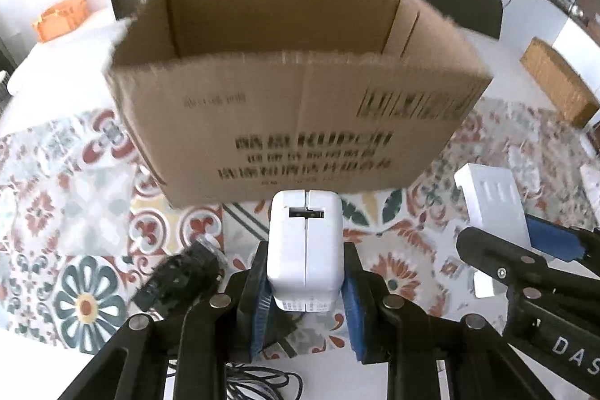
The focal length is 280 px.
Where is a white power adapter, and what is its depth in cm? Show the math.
Pixel: (304, 239)
Edge pixels: (267, 250), (342, 251)
Size in the image = sqrt((342 - 267)^2 + (251 - 250)^2) = 75 px
True size: about 2.9 cm
Distance from the camera = focal length * true size / size in the image = 280 * 2.9 / 75 = 10.8 cm
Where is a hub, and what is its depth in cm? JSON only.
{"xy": [493, 199], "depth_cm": 13.5}
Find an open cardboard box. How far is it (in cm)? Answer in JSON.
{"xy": [295, 118], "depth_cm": 15.4}
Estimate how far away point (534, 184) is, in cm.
30.8
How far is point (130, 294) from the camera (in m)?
0.184
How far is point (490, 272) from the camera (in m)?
0.104
